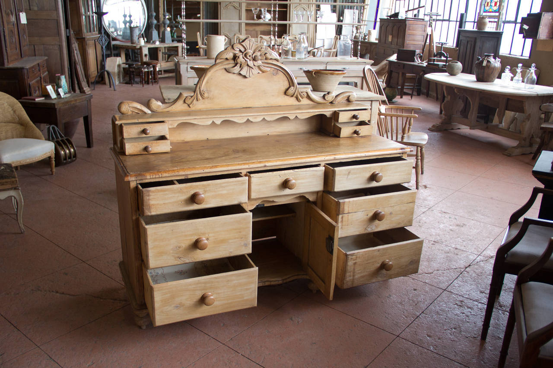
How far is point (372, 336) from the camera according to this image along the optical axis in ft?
7.14

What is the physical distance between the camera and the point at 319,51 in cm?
731

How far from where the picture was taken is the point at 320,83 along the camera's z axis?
2805 mm

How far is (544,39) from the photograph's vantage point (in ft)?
20.7

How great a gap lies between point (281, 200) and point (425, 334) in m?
0.95

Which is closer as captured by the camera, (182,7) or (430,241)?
(430,241)

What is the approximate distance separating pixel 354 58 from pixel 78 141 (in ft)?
11.5

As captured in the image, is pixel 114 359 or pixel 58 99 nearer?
pixel 114 359

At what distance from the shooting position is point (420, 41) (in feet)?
30.7

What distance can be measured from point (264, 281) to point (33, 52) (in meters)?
5.56

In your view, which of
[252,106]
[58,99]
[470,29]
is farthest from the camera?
[470,29]

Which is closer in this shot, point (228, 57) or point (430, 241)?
point (228, 57)

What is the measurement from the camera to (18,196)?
3.04 meters

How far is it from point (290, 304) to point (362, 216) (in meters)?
0.61

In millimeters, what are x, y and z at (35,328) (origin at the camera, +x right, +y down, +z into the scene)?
(-1142, 684, 2164)

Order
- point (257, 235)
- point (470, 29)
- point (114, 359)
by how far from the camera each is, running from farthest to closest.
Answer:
point (470, 29)
point (257, 235)
point (114, 359)

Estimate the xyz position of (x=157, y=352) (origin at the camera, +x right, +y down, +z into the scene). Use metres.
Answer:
(-0.53, 0.75, 2.03)

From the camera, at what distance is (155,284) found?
214 centimetres

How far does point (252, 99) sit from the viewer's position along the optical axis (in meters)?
2.39

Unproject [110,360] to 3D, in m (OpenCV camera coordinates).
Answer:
(-0.72, 0.76, 1.96)

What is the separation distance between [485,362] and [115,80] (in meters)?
9.34

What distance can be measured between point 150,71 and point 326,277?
27.9 feet

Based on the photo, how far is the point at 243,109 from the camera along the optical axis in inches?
93.2
